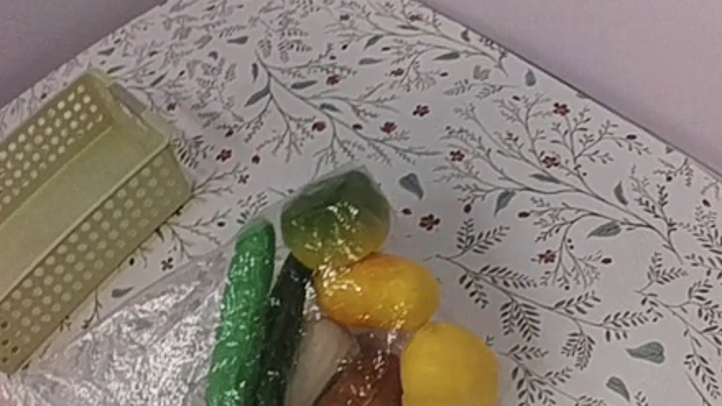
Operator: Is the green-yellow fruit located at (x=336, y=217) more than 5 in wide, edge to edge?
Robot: no
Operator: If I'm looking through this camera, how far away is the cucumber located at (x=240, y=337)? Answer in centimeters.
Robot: Looks like 32.2 cm.
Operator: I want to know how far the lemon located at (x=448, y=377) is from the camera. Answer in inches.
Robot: The camera is 13.0 in from the lemon located at (x=448, y=377).
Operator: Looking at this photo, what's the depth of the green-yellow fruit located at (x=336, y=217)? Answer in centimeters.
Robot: Depth: 35.5 cm.
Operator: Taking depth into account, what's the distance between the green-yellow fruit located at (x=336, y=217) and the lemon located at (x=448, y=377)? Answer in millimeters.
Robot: roughly 122 mm
